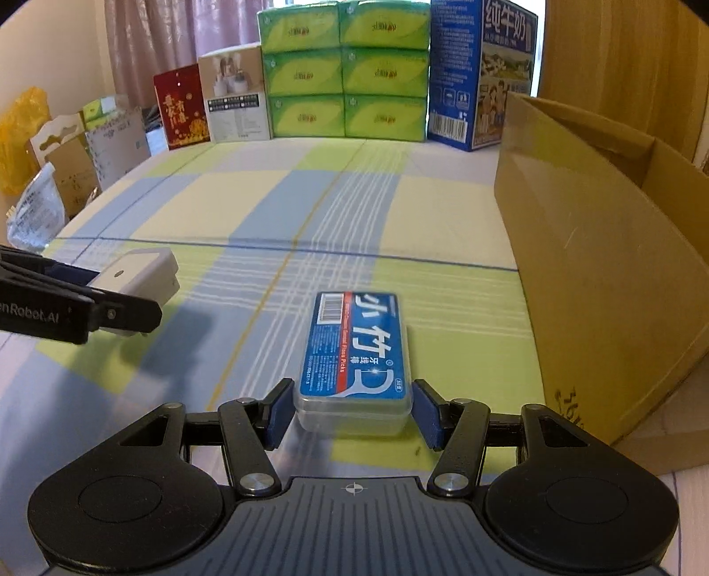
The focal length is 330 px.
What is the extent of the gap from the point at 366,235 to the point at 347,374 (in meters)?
0.184

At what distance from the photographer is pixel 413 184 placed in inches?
14.60

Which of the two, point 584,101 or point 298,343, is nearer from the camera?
point 298,343

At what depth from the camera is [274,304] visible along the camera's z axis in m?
0.236

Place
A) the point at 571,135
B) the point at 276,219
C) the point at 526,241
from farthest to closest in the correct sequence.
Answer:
the point at 276,219
the point at 526,241
the point at 571,135

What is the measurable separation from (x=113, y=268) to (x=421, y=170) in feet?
1.202

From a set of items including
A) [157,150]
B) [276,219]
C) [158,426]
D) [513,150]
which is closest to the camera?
[158,426]

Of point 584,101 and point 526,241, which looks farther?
point 584,101

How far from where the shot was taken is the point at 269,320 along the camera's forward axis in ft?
0.736

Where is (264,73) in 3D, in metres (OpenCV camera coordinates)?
(-0.146, -0.382, 0.434)

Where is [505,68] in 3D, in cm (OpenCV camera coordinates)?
(24.7, -38.5, 39.5)

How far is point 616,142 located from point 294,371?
410 mm

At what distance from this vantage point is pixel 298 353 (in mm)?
204

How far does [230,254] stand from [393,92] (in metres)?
0.361

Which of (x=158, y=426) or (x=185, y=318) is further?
(x=185, y=318)

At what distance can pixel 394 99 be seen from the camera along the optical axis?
43.8 cm

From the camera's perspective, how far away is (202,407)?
6.86 inches

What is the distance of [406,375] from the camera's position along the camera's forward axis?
13.4 centimetres

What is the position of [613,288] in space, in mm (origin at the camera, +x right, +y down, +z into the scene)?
(109, -8, 108)

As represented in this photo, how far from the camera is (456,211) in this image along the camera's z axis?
0.325 m

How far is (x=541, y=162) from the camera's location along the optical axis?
0.630 feet

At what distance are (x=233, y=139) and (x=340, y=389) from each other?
1.855 ft

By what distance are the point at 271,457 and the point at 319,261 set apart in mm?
163
